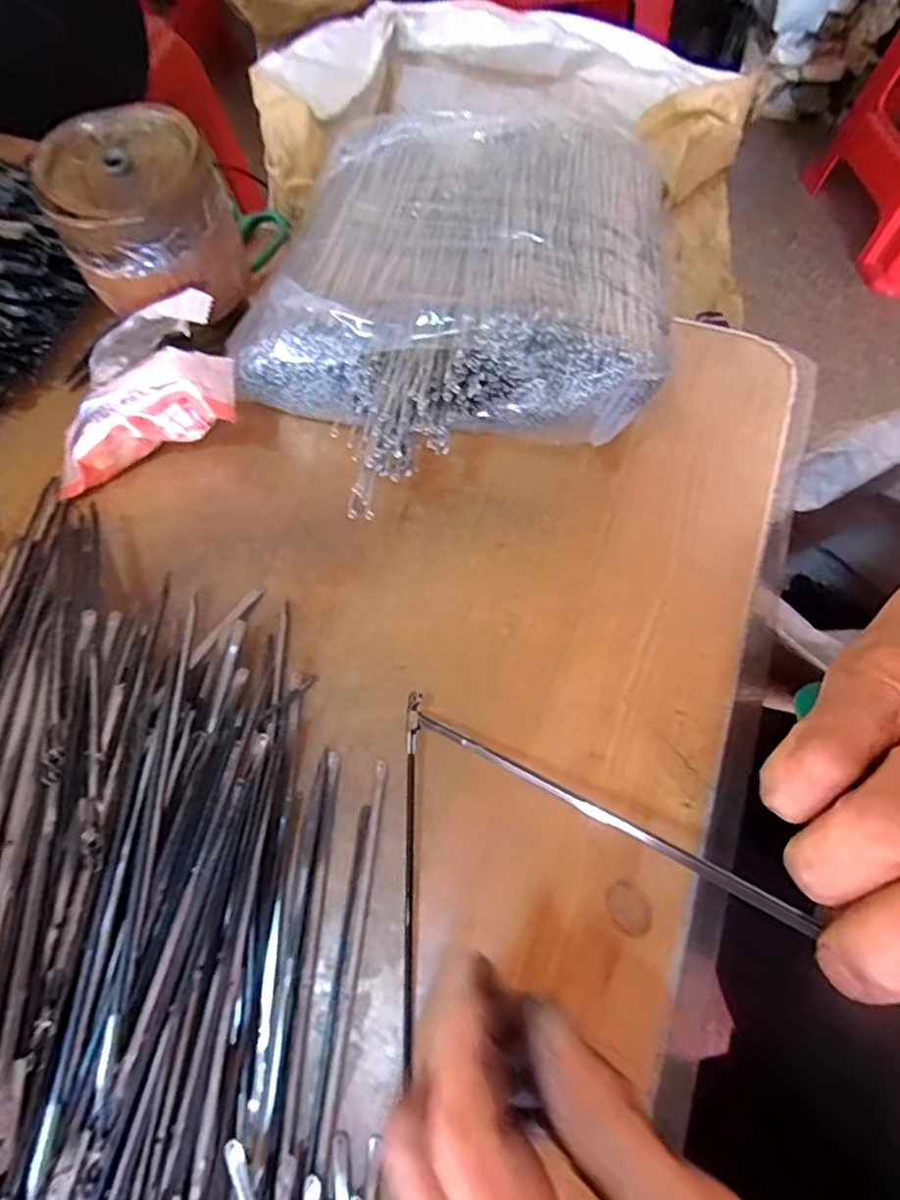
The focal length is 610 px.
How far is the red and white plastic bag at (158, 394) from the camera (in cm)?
33.9
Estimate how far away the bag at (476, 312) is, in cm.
34.6
